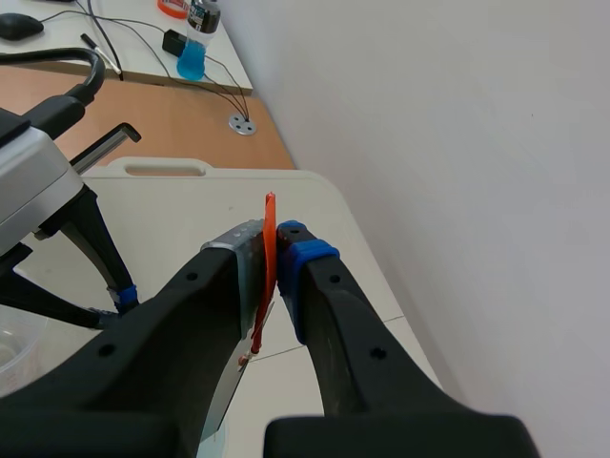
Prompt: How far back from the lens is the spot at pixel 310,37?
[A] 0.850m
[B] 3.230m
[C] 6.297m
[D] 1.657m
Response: [A] 0.850m

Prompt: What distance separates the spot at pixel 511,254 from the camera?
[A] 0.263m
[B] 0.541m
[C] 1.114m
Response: [B] 0.541m

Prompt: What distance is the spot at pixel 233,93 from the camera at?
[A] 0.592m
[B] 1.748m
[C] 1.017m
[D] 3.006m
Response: [C] 1.017m

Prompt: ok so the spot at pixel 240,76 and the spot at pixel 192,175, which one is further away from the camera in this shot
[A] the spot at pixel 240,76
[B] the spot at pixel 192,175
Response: [A] the spot at pixel 240,76

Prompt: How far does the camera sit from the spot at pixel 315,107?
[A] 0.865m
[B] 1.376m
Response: [A] 0.865m

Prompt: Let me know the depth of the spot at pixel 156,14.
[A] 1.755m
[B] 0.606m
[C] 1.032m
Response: [C] 1.032m

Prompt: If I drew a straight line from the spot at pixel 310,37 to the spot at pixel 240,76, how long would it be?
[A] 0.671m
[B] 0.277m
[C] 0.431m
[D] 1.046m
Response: [B] 0.277m

